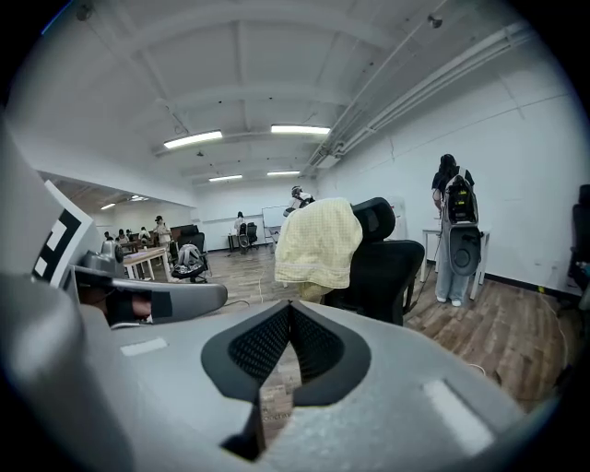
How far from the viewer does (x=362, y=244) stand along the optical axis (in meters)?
0.38

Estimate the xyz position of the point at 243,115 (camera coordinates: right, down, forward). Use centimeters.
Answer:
(-109.1, -263.8, 246.5)

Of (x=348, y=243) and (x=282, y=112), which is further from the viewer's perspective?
(x=282, y=112)

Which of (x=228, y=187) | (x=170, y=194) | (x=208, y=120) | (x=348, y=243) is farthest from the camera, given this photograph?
(x=228, y=187)

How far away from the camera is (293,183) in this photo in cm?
558.9

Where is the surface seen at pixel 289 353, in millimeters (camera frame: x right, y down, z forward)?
(-27, 935, 879)

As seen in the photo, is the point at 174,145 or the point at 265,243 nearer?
the point at 174,145

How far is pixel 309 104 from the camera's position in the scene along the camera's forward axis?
2368 millimetres

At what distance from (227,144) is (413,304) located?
4861 millimetres

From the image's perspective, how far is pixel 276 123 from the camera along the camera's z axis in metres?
2.89

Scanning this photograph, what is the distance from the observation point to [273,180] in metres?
5.36

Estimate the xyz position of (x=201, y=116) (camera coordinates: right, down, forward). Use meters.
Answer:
(-1.963, -2.518, 2.133)

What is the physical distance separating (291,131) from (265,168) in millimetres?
2705

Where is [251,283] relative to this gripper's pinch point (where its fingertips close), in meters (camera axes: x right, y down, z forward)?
(-0.715, 0.825, 2.187)

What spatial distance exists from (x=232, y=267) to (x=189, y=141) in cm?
293.7

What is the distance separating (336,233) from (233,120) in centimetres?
374.8

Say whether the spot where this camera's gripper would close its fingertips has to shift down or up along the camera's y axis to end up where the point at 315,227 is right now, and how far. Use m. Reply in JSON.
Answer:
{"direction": "up", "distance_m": 0.066}

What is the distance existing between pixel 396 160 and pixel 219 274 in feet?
14.56

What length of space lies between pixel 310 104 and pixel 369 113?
129.6 cm

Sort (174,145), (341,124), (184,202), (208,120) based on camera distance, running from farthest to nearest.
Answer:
(184,202) → (341,124) → (208,120) → (174,145)

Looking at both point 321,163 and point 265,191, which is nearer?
point 321,163

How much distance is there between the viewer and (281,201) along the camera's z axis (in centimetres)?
554.3

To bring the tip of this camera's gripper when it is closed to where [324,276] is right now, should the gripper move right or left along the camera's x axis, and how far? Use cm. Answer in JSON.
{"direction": "right", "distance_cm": 6.9}

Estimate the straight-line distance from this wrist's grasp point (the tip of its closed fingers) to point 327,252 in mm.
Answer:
176

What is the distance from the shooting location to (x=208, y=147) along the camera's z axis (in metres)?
3.15

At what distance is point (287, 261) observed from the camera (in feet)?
0.92

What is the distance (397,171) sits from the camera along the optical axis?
2244mm
